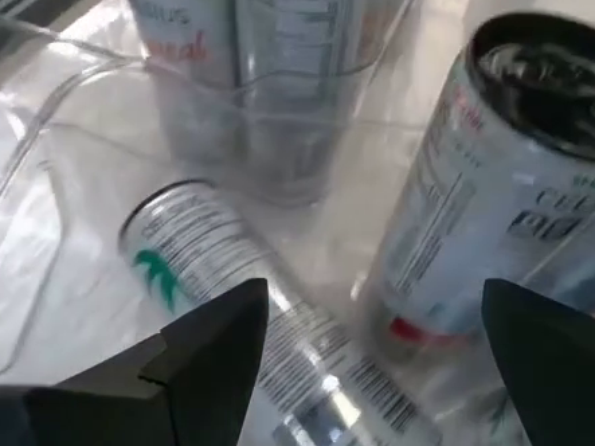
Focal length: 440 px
Depth-wise, of the spot at pixel (117, 337) and the green-marked can near (211, 253), the nearer is the green-marked can near (211, 253).
The range from the camera to the spot at pixel (128, 343) is 21.7 cm.
Of the spot at pixel (251, 85) and the spot at pixel (583, 43), the one farther from the camera is the spot at pixel (251, 85).
In this image, the depth of the spot at pixel (144, 333) is roughly 22.0 cm.
The depth at the spot at pixel (219, 195) is 20.7 cm.
